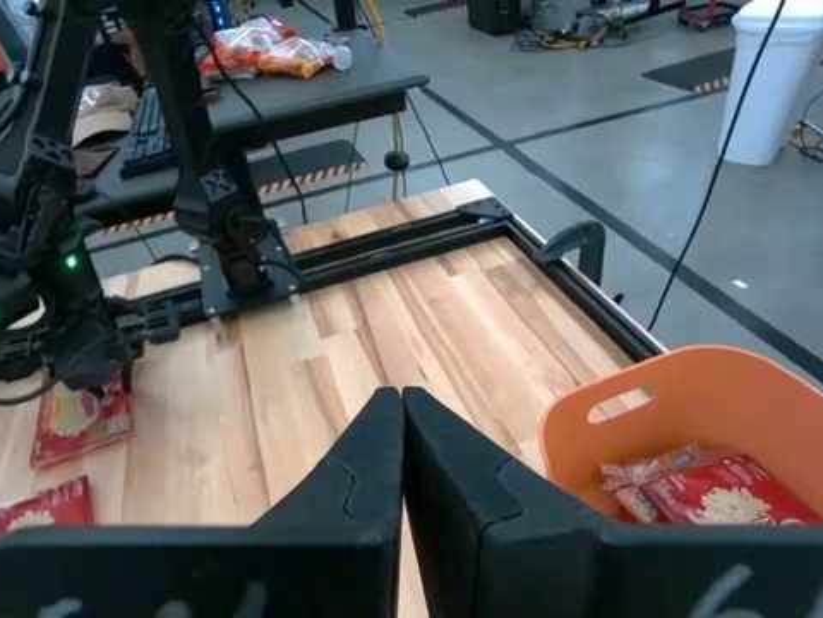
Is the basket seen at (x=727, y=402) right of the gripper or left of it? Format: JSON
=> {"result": "right"}
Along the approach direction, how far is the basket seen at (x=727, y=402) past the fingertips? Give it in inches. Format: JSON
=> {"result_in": 10.6}
